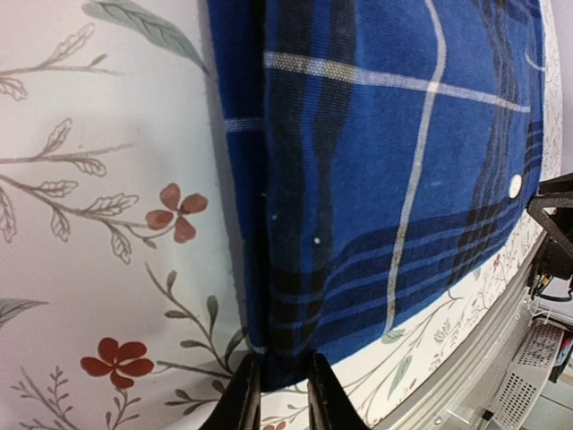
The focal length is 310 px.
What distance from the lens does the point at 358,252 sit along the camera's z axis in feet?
0.32

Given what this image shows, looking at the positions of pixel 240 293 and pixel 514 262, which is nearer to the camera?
pixel 240 293

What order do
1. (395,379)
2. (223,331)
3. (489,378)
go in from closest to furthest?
(223,331), (395,379), (489,378)

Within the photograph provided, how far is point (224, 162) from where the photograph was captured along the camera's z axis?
77 mm

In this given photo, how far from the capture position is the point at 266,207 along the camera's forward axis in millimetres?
80

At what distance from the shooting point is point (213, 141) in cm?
7.4

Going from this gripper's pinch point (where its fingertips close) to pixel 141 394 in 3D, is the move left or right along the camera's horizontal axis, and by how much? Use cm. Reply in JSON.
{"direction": "left", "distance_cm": 4.3}

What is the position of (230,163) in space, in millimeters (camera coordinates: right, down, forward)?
(-14, -12, 77)

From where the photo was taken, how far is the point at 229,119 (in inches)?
2.87

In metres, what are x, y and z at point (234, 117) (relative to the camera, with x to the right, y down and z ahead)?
(-0.012, -0.023, 0.073)

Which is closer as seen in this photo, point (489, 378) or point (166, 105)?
point (166, 105)

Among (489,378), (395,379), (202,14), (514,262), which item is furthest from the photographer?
(489,378)

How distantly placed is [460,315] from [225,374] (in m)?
0.19

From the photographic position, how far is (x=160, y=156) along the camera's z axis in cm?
6.7

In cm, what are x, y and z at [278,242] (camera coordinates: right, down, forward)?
(-0.1, 0.8, 7.6)

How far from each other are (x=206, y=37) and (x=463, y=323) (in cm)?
25.5

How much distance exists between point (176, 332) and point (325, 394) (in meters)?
0.04

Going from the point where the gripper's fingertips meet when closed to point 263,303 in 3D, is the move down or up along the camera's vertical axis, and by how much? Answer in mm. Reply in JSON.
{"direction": "up", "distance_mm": 25}

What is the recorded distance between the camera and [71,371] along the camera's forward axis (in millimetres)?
61

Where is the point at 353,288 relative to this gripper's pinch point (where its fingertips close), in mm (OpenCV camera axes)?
(24, -25, 8)

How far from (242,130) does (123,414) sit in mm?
92

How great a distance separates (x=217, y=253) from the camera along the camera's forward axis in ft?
0.26

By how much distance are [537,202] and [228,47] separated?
274mm

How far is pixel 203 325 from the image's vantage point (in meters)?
0.08

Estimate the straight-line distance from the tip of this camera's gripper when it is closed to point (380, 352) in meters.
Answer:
0.07

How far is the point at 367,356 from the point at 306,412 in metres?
0.08

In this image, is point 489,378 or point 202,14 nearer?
point 202,14
